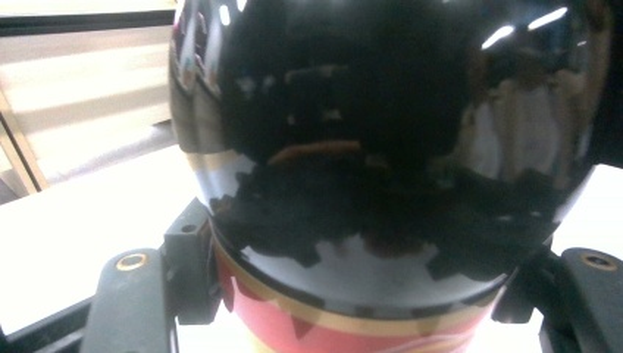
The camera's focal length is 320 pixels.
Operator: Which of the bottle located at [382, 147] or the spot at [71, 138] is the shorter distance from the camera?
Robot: the bottle located at [382, 147]
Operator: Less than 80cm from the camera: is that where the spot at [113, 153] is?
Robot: nope
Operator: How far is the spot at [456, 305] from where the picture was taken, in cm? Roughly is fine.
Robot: 6cm
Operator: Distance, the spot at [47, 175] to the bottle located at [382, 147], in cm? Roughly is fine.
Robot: 154cm
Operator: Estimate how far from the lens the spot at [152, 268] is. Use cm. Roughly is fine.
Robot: 7cm
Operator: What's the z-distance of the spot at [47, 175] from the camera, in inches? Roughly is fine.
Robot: 47in
